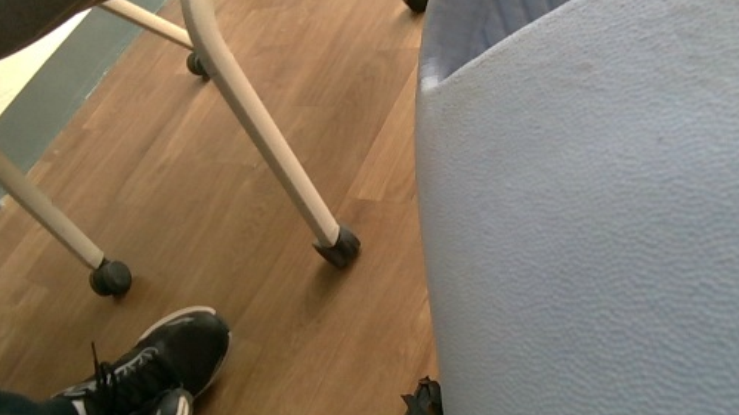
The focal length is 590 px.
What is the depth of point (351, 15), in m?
1.103
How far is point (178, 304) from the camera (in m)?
0.851
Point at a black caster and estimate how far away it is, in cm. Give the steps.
Location: (342, 254)
Edges: (326, 259), (352, 233)
Size in pixels = √((352 − 326)² + (259 − 233)²) = 37 px
True size ≈ 4.4 cm
Depth = focal length × true size / size in pixels = 590 × 4.4 / 37 = 70.2 cm
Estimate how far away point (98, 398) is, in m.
0.634
